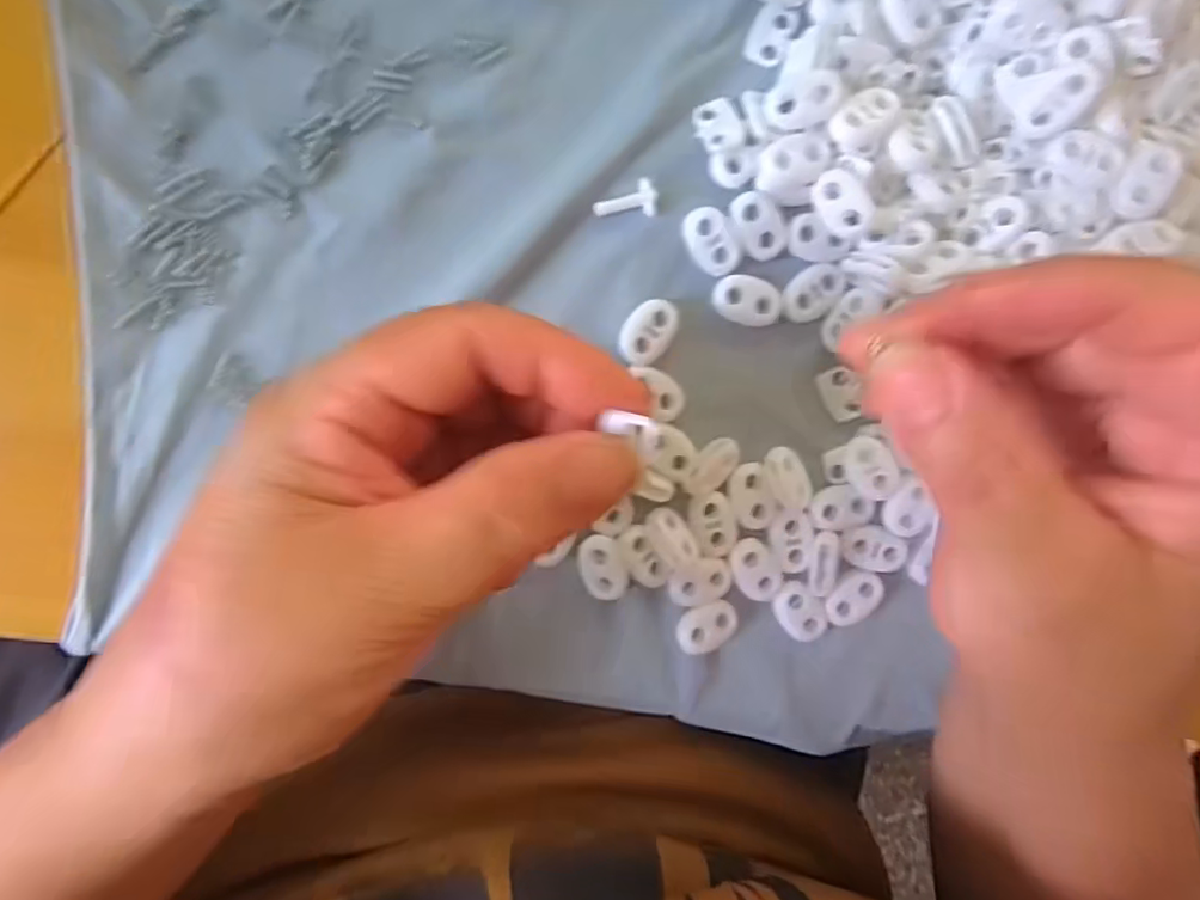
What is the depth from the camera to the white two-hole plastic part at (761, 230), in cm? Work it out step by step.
Edges: (745, 191), (773, 259)
Real size parallel to the image plane ≈ 2.3 cm
Apparent size = √((773 - 745)² + (259 - 191)²) = 74 px
Focal length ≈ 680 px
Depth = focal length × real size / apparent size = 680 × 2.3 / 74 = 21.1 cm
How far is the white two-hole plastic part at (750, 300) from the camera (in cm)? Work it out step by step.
Edges: (711, 300), (782, 300)
Real size parallel to the image plane ≈ 2.3 cm
Apparent size = 782 - 711 = 71 px
Depth = focal length × real size / apparent size = 680 × 2.3 / 71 = 22.0 cm
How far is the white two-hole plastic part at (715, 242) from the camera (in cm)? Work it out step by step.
Edges: (698, 208), (725, 275)
Real size parallel to the image plane ≈ 2.3 cm
Apparent size = √((725 - 698)² + (275 - 208)²) = 72 px
Depth = focal length × real size / apparent size = 680 × 2.3 / 72 = 21.7 cm
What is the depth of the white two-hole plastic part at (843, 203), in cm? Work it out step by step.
Edges: (823, 173), (864, 232)
Real size parallel to the image plane ≈ 2.2 cm
Apparent size = √((864 - 823)² + (232 - 173)²) = 72 px
Depth = focal length × real size / apparent size = 680 × 2.2 / 72 = 20.8 cm
